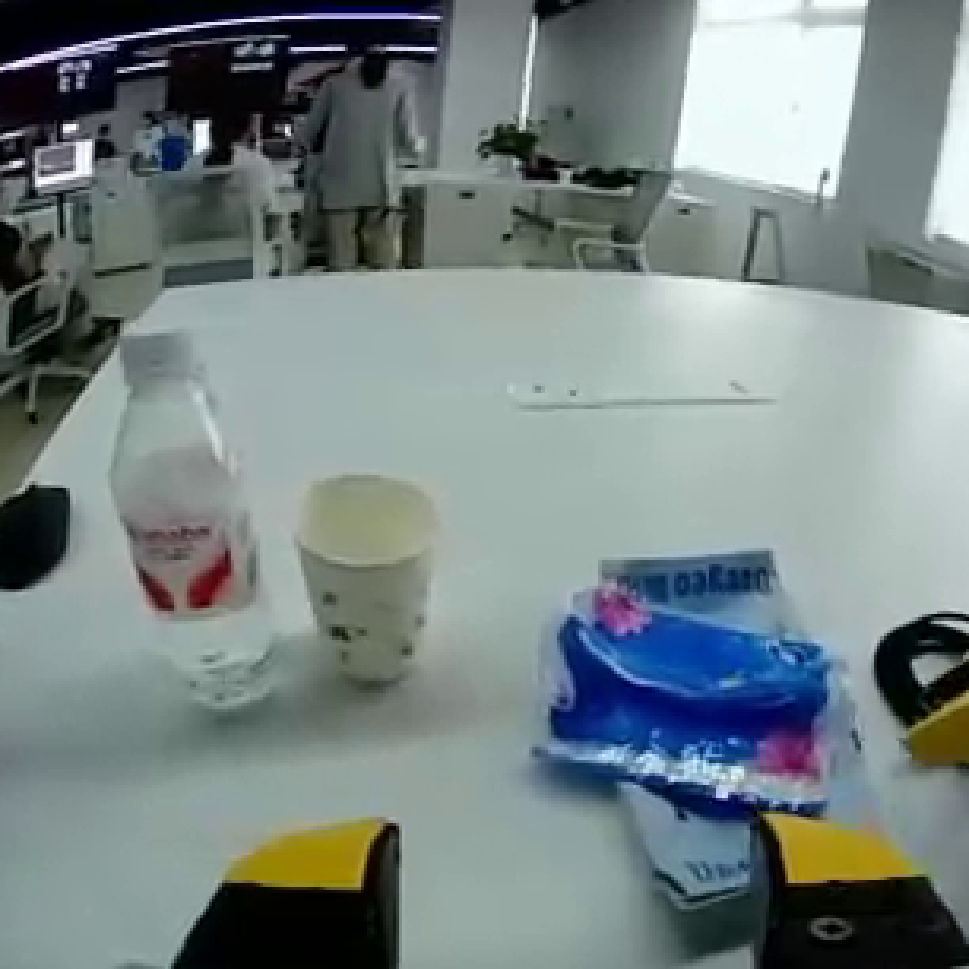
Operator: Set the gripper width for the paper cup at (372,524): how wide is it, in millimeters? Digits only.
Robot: 53
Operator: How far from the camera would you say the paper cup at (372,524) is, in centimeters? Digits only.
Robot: 30.4
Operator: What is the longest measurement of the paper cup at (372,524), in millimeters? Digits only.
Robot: 97
